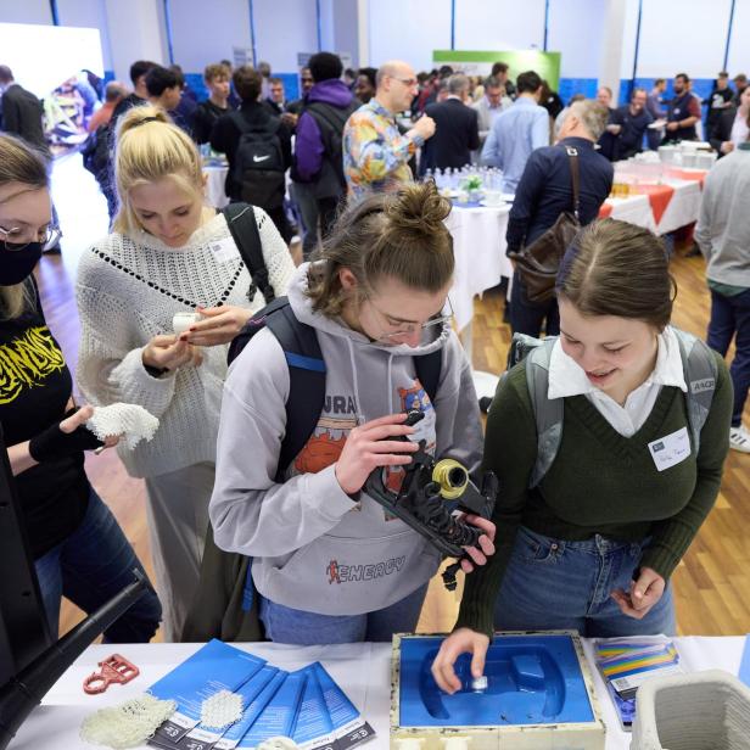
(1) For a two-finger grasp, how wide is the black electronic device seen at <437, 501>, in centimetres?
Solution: Close to 15.8 centimetres.
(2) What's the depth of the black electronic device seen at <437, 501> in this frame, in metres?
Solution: It's roughly 1.807 metres from the lens.
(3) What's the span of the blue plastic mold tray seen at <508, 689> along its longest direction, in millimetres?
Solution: close to 310 millimetres
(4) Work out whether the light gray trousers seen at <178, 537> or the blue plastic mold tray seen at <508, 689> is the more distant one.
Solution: It's the light gray trousers.
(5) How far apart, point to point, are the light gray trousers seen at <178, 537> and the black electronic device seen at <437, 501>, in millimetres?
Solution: About 1201 millimetres, straight-line.
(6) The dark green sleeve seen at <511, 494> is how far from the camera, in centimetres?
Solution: 207.1 centimetres, roughly.
